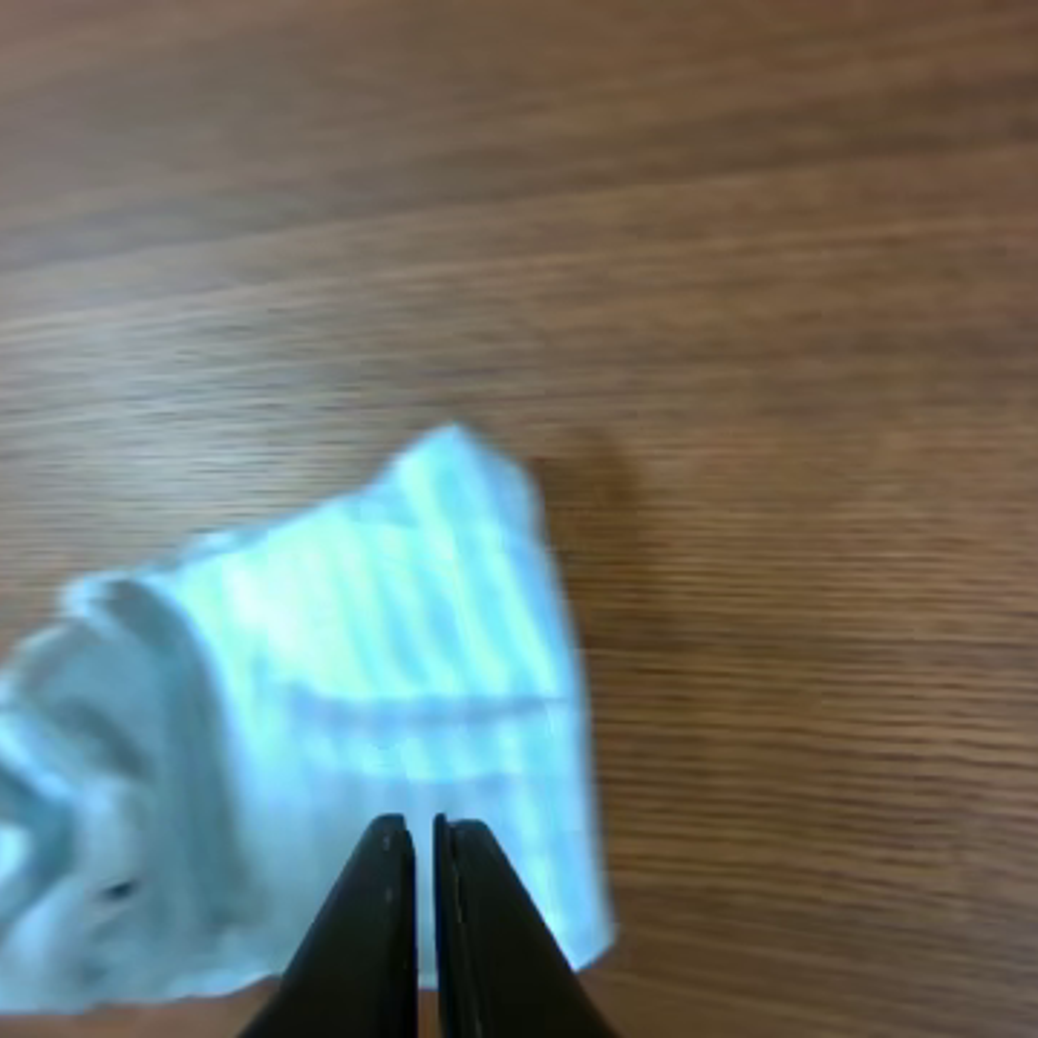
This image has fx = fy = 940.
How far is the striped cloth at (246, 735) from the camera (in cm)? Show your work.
Actual span ≈ 10.5 cm
Opposite edges: (223, 534), (273, 972)
Apparent span = √((273 - 223)² + (972 - 534)²) = 441 px
Distance = focal length · actual span / apparent span = 940 · 10.5 / 441 = 22.4 cm
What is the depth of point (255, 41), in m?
0.235
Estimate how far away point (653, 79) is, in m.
0.200
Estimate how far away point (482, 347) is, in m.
0.215
